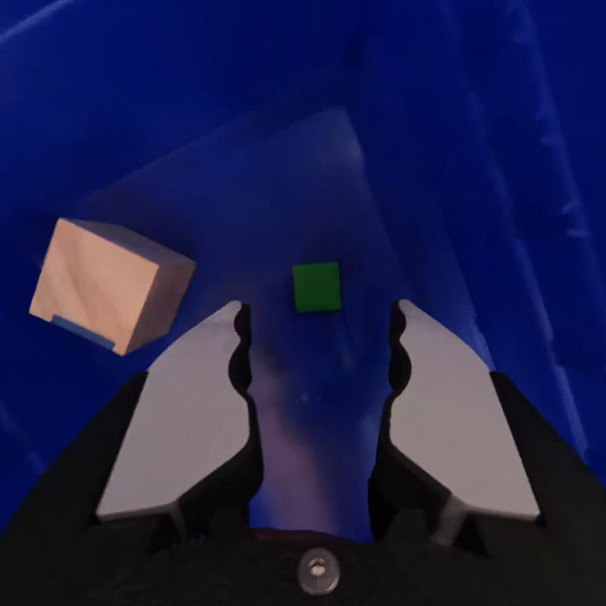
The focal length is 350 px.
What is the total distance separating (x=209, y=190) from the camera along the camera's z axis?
0.543 ft

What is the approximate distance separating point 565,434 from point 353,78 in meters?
0.169

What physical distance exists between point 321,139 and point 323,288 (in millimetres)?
67

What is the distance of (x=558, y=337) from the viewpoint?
10.9cm

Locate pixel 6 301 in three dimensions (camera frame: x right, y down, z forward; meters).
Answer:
(-0.123, 0.000, 0.153)

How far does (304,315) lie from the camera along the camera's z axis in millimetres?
171

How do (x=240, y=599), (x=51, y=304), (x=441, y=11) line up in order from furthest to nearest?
1. (x=51, y=304)
2. (x=441, y=11)
3. (x=240, y=599)

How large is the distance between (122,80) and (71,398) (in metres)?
0.130

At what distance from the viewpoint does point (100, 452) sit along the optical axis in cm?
7.0

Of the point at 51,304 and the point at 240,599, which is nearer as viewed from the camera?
the point at 240,599

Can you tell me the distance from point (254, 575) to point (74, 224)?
0.432 ft

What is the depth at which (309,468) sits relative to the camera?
18.4 centimetres

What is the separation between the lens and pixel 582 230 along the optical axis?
0.276 feet

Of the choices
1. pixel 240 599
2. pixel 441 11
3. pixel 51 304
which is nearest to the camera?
pixel 240 599

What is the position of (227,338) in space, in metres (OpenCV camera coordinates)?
(-0.022, 0.011, 0.104)

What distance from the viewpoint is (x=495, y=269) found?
131 mm

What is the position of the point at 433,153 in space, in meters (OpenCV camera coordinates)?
(0.054, -0.060, 0.143)

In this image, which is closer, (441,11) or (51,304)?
(441,11)

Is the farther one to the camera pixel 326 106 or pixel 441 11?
pixel 326 106

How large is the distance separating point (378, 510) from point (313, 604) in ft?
0.537

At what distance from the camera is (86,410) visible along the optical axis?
165mm

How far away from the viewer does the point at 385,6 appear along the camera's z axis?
0.431 feet

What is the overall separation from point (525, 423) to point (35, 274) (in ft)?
0.662
